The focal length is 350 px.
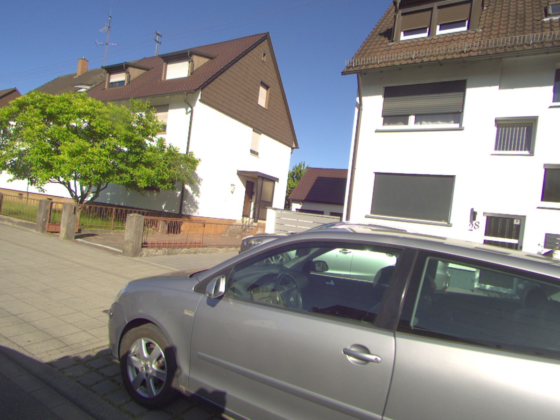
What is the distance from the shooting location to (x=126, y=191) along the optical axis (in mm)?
17651

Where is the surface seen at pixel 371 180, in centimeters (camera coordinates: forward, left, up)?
(1141, -298, 94)

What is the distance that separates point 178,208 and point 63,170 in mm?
5331

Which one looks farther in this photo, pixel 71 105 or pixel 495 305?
pixel 71 105

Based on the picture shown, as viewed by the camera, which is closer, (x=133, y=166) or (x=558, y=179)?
(x=558, y=179)

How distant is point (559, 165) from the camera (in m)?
9.27

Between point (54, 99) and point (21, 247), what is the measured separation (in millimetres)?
6167

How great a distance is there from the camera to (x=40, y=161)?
1180cm

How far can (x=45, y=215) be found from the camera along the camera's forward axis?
10285 mm

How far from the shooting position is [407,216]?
35.6 ft

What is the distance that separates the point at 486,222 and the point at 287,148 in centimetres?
1435

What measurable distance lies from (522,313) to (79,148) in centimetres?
1247

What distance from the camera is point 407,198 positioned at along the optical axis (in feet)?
35.8

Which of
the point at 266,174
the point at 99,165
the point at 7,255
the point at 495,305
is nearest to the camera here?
the point at 495,305

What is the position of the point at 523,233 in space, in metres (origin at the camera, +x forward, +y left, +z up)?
(9.58, -6.55, -0.61)

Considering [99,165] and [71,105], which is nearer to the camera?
[99,165]

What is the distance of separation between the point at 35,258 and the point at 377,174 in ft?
31.5

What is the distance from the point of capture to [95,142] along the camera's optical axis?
12881 millimetres

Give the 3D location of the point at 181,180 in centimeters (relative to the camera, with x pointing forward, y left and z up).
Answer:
(1296, 373, 109)

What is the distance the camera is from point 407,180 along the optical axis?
35.9 ft

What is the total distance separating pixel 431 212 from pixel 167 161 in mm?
8775

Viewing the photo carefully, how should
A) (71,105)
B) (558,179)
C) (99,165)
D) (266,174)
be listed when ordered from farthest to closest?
(266,174)
(71,105)
(99,165)
(558,179)

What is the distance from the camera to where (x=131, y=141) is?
1230 cm
